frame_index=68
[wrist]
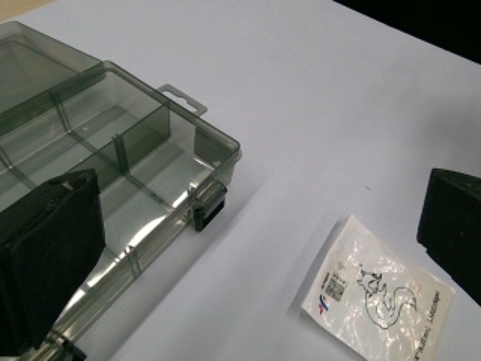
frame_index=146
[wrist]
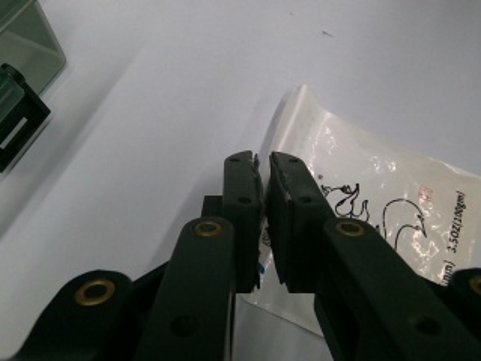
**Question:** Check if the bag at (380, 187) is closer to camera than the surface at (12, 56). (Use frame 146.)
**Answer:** no

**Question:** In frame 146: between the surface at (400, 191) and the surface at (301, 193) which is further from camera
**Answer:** the surface at (400, 191)

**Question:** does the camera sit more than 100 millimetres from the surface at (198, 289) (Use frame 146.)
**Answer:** no

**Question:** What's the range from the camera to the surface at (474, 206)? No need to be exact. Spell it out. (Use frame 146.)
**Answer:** one hundred twenty-eight millimetres

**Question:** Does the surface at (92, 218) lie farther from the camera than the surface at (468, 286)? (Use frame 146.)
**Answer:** yes

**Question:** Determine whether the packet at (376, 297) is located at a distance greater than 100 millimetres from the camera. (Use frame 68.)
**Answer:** yes

